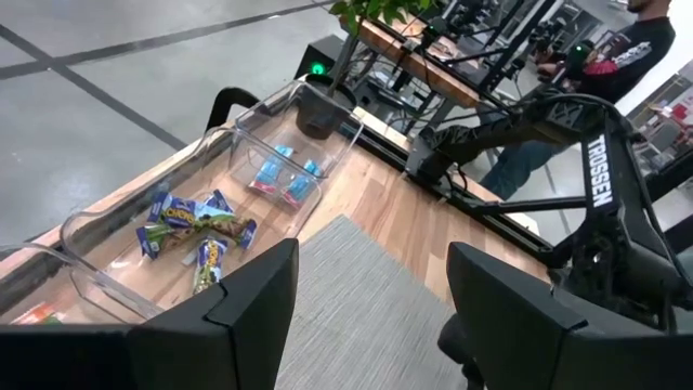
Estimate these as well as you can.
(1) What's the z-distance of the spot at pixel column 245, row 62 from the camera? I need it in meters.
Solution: The spot at pixel column 245, row 62 sits about 2.709 meters away.
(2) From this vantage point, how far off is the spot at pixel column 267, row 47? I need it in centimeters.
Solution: The depth is 307.9 centimeters.
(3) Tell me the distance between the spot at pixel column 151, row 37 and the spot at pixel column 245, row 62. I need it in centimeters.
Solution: The distance is about 64.5 centimeters.
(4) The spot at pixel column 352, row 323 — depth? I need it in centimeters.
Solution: I'd estimate 48.3 centimeters.
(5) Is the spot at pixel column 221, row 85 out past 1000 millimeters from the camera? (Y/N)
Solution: Y.
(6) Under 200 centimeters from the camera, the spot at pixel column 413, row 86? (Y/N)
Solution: N.
